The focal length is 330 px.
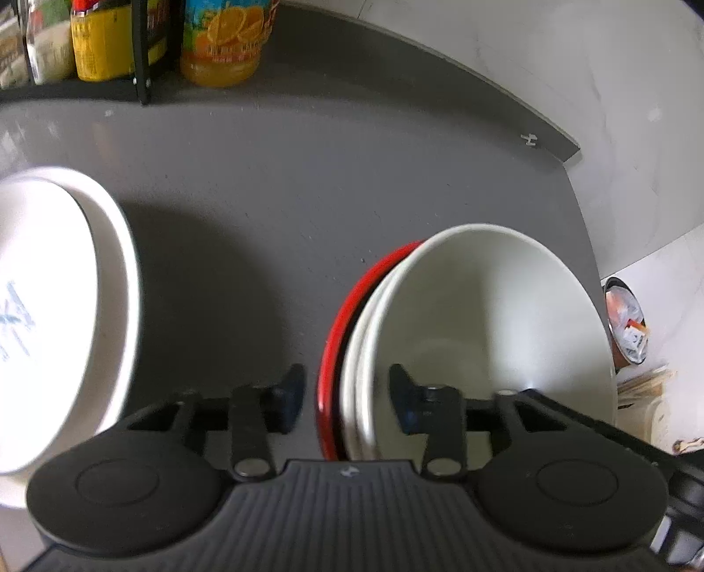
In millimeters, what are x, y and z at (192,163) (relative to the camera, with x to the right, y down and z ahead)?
(-126, -104, 228)

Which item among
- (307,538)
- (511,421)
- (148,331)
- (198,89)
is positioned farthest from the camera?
(198,89)

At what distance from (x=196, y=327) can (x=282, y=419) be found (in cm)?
12.0

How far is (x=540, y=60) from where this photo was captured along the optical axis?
12.86 inches

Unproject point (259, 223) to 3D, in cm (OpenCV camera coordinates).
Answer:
(-6.5, -5.0, 22.9)

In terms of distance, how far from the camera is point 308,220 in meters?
0.244

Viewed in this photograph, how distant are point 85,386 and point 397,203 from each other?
0.269m

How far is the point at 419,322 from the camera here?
180 millimetres

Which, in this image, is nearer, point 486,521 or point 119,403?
point 486,521

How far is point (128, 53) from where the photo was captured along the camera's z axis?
18.3cm

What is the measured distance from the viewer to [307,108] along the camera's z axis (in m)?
0.292

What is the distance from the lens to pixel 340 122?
0.298 meters

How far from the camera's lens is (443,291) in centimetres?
16.8

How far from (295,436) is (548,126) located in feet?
1.855

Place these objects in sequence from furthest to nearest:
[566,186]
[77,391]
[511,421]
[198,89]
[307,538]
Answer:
[566,186] → [198,89] → [77,391] → [511,421] → [307,538]

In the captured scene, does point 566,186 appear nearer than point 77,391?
No

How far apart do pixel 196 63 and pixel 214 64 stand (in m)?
0.019

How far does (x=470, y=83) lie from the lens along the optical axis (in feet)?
1.257

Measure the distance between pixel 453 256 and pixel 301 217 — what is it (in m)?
0.134

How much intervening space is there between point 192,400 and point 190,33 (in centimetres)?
30.2

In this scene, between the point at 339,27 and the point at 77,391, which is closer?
the point at 77,391

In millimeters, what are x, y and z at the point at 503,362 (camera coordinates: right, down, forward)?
(98, 45, 188)

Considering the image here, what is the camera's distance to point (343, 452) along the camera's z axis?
105mm
